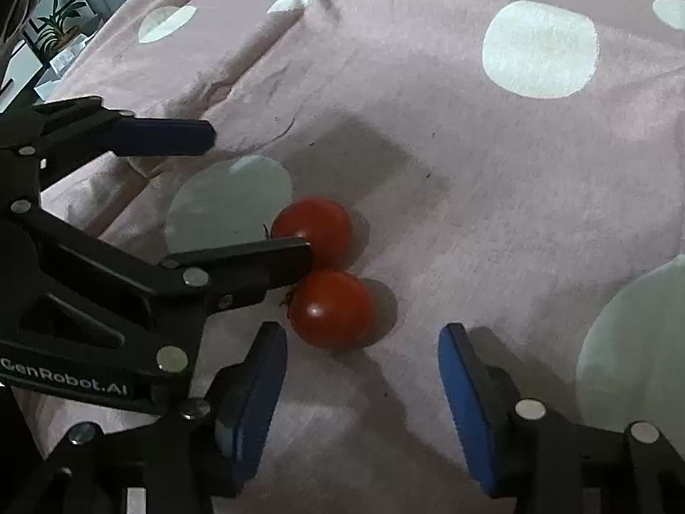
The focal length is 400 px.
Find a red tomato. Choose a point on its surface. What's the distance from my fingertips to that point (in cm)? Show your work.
Where the fingertips would meet: pixel (370, 342), depth ≈ 12.9 cm
Red tomato: pixel (330, 307), depth ≈ 12.6 cm
Forward = object depth - fingertip depth = 12.6 - 12.9 = -0.3 cm
Right of the fingertips ≈ -1.3 cm
Down from the fingertips ≈ -1.3 cm
Straight-line distance = √(forward² + right² + down²) = √((-0.3)² + (-1.3)² + (-1.3)²) = 1.9 cm
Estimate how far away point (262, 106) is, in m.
0.225
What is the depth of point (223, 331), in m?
0.152
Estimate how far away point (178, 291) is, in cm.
9.3
